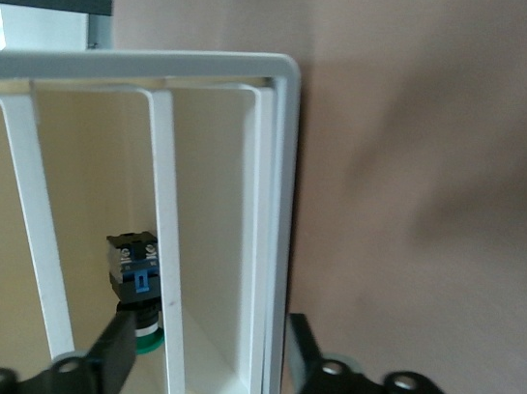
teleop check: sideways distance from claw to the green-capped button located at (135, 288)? Relative to the jaws, the side-to-side position of the green-capped button located at (135, 288) is 0.076 meters left.
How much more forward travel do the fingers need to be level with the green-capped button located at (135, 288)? In the gripper's forward direction, the gap from the tips to the green-capped button located at (135, 288) measures 0.165 meters.
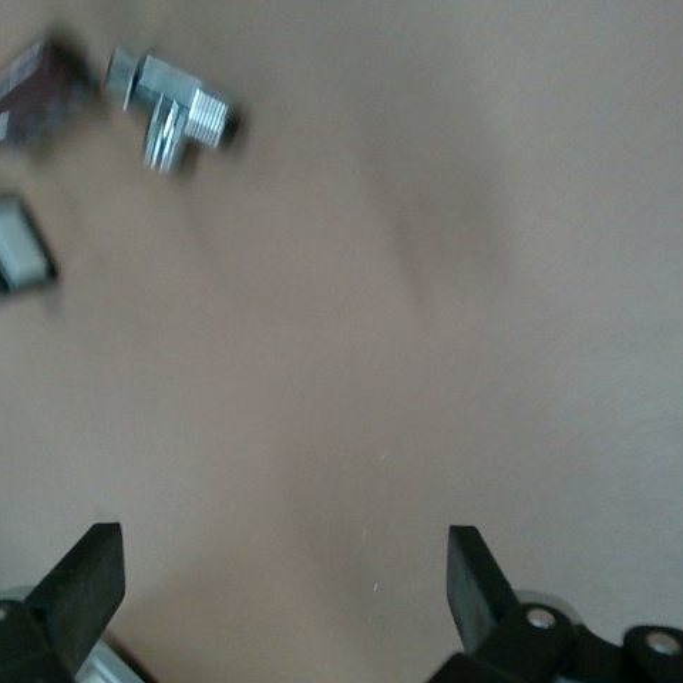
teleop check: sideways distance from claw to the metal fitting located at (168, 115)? Relative to the jaws, the side-to-side position of the metal fitting located at (168, 115) is 0.056 meters left.
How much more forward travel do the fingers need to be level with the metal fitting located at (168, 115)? In the gripper's forward direction, the gap from the tips to the metal fitting located at (168, 115) measures 0.087 meters.
